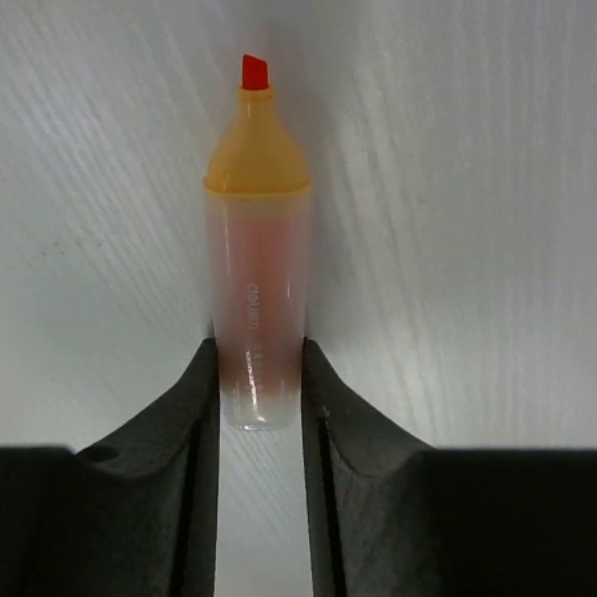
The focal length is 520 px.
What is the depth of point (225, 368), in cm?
14.3
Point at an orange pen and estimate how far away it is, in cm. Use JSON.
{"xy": [257, 177], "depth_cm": 11.1}
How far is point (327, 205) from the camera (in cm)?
12.5
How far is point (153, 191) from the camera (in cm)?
12.1
